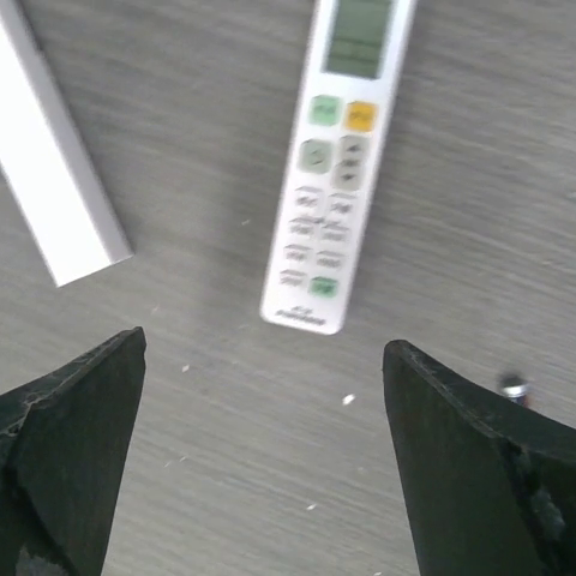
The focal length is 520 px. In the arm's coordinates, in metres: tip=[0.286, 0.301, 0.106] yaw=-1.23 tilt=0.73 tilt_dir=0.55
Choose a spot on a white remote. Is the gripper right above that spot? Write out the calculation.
White remote: at (363, 27)
Spot straight below the gripper: (295, 300)
Gap right in the picture ~ 0.024 m
Gap up in the picture ~ 0.107 m
Picture right, in the arm's axes = (cos(yaw), sin(yaw)) = (cos(-1.23), sin(-1.23)) = (0.334, -0.942)
Picture up, in the arm's axes = (-sin(yaw), cos(yaw)) = (0.942, 0.334)
Move = gap right * picture right + gap up * picture up = 0.024 * (0.334, -0.942) + 0.107 * (0.942, 0.334) = (0.109, 0.013) m
Target = tip + move = (0.286, 0.301) + (0.109, 0.013) = (0.395, 0.314) m
Length of the move = sqrt(0.109**2 + 0.013**2) = 0.110 m
Lined up (within 0.02 m)? 0.110 >= 0.02, so no
